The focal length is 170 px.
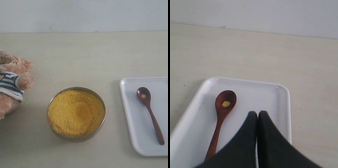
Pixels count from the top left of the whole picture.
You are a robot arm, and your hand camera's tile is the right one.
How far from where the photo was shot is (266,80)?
0.437m

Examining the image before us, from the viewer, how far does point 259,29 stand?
0.663m

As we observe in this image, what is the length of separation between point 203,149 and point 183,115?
0.260ft

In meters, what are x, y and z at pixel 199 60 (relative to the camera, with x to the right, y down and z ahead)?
(-0.154, -0.068, 0.499)

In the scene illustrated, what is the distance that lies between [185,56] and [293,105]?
1.106 ft

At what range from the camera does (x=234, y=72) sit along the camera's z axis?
1.505ft

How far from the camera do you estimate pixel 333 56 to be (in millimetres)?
543

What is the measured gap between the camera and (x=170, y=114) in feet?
1.137

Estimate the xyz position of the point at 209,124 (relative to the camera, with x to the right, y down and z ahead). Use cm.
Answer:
(-8.2, 7.4, 32.7)

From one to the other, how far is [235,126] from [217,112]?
0.045 meters

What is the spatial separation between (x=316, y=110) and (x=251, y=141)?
0.315m

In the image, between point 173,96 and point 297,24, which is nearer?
point 173,96

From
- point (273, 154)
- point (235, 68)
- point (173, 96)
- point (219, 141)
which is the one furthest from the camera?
point (235, 68)

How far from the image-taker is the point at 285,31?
65.6 cm

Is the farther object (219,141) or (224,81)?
(224,81)

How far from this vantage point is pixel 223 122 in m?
0.332

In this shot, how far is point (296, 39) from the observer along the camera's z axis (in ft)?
2.081
